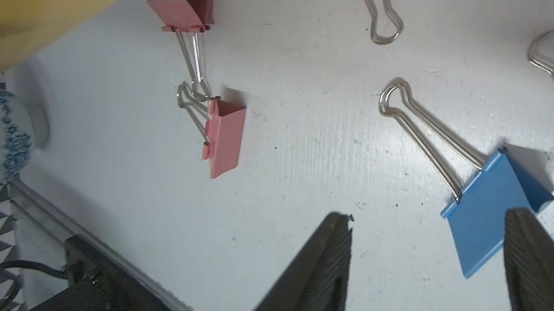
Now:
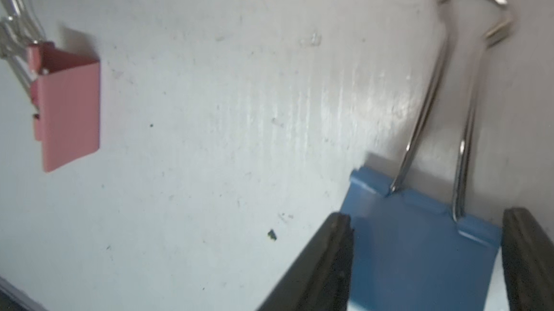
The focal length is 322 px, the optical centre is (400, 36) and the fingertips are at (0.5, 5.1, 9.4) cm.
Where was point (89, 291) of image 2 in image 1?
[214, 276]
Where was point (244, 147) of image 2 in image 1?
[335, 159]
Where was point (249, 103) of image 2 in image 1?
[340, 130]
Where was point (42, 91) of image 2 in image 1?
[218, 125]
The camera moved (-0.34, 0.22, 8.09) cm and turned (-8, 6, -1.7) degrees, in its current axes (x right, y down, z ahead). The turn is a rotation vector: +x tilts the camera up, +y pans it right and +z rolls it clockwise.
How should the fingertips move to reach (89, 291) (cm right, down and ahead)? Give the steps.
Same point in image 1: (214, 276)
Lens distortion: small
With the camera's turn undone = (214, 276) rotated by (8, -6, 1.7) degrees = (179, 219)
Parallax in x = 179 - 89 = 90 px
Pixels from centre = 179 - 400 = -221 px
Depth = (focal length * move right - pixels from centre * move ahead) / parallax = (322 * (-0.34) - (-221) * 8.09) / 90 = (-109.48 - (-1787.89)) / 90 = 1678.41 / 90 = 18.6 cm
Right of the camera ≈ -18.2 cm
Down from the camera ≈ 13.8 cm
Offset = (right, down, depth) - fingertips = (-18.2, 13.8, 18.6) - (0.5, 5.1, 9.4) = (-18.7, 8.7, 9.2) cm
Between the fingers? no
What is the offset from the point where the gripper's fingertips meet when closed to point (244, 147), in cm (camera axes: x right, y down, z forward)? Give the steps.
Same point in image 1: (335, 159)
Lens distortion: small
With the camera's turn undone = (335, 159) rotated by (8, -6, 1.7) degrees = (300, 110)
Parallax in x = 300 - 244 = 56 px
Pixels from centre = 300 - 400 = -100 px
Depth = (focal length * move right - pixels from centre * move ahead) / parallax = (322 * (-0.34) - (-100) * 8.09) / 56 = (-109.48 - (-809)) / 56 = 699.52 / 56 = 12.5 cm
Right of the camera ≈ -6.1 cm
Down from the camera ≈ 4.1 cm
Offset = (right, down, depth) - fingertips = (-6.1, 4.1, 12.5) - (0.5, 5.1, 9.4) = (-6.6, -1.0, 3.1) cm
Between the fingers? no
